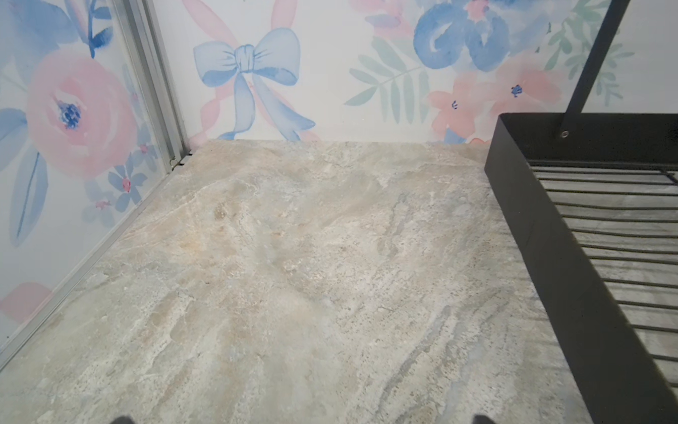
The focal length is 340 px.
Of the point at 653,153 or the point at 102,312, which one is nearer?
the point at 102,312

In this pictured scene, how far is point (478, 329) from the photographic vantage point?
23.3 centimetres

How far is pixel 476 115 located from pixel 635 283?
25.1 cm

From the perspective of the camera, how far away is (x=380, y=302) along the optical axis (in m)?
0.249

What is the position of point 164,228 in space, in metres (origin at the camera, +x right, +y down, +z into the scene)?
(-0.173, 0.016, 0.316)

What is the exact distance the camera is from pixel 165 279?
262mm

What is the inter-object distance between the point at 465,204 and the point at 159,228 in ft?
0.989

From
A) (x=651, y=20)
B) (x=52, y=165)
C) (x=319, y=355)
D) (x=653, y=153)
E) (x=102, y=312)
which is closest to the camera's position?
(x=319, y=355)

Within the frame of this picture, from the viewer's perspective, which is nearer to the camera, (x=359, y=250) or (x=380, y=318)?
(x=380, y=318)

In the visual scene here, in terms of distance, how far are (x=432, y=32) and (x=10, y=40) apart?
1.350 ft

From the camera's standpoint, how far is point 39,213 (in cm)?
29.6

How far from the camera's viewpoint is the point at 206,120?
483 mm

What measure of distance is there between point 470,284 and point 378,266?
6.9cm

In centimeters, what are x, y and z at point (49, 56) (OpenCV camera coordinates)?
(-27.9, -14.0, 30.8)

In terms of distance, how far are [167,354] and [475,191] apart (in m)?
0.317

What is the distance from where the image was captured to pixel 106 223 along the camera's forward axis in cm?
37.8

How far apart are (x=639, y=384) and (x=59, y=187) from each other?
44.7cm

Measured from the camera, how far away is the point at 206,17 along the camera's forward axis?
419 mm

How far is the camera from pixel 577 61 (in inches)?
16.45

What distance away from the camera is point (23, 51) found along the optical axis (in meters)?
0.283

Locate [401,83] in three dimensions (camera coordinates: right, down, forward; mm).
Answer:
(73, -146, 441)

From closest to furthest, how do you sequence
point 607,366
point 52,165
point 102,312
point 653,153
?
point 607,366, point 102,312, point 52,165, point 653,153

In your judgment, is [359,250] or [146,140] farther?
[146,140]
